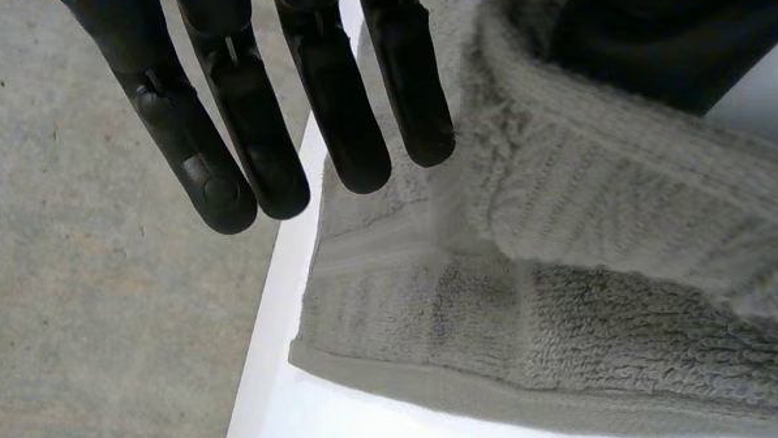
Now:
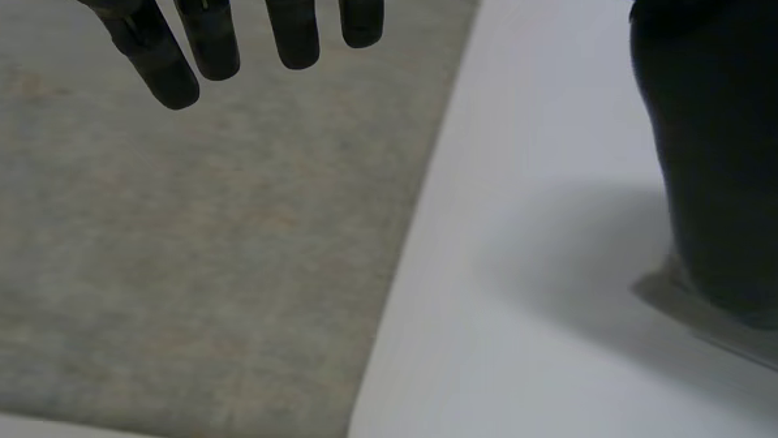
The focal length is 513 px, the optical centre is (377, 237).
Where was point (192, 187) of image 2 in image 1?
[40, 254]
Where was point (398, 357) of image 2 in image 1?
[250, 405]
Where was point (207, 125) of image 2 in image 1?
[56, 195]
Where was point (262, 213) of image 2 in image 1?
[116, 275]
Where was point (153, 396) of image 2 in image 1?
out of view
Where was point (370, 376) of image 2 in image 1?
[232, 427]
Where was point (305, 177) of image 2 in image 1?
[159, 240]
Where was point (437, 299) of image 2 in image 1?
[276, 345]
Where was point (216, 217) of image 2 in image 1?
[68, 282]
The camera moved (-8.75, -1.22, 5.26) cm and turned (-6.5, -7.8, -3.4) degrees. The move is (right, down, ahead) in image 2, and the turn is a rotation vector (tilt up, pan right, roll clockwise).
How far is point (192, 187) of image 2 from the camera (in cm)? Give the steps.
Match in image 1: (40, 254)
Lens distortion: small
Corrected for the turn = (40, 254) rotated by (6.5, 7.8, 3.4) degrees = (132, 180)
Shift in x = 132 - 192 = -60 px
Pixels from centre = 132 - 377 = -245 px
Depth = (focal length * move right - pixels from centre * move ahead) / shift = (513 * (-8.75) - (-245) * 5.26) / (-60) = (-4488.75 - (-1288.7)) / (-60) = -3200.05 / (-60) = 53.3 cm
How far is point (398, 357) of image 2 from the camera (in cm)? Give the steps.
Match in image 1: (250, 405)
Lens distortion: small
Corrected for the turn = (250, 405) rotated by (6.5, 7.8, 3.4) degrees = (317, 334)
Shift in x = 317 - 398 = -81 px
Pixels from centre = 317 - 377 = -60 px
Depth = (focal length * move right - pixels from centre * move ahead) / shift = (513 * (-8.75) - (-60) * 5.26) / (-81) = (-4488.75 - (-315.6)) / (-81) = -4173.15 / (-81) = 51.5 cm
